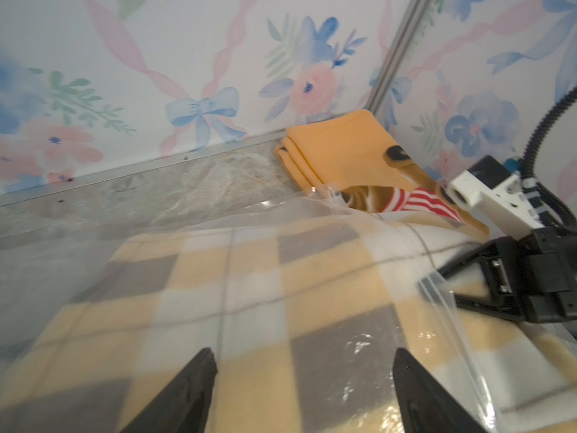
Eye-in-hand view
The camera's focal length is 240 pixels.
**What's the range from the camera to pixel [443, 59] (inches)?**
about 22.2 inches

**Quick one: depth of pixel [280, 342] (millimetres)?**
about 190 millimetres

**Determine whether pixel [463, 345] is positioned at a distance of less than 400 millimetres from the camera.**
yes

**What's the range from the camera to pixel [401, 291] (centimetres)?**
about 20.5 centimetres

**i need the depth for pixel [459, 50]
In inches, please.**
about 20.8 inches

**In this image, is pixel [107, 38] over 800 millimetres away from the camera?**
no

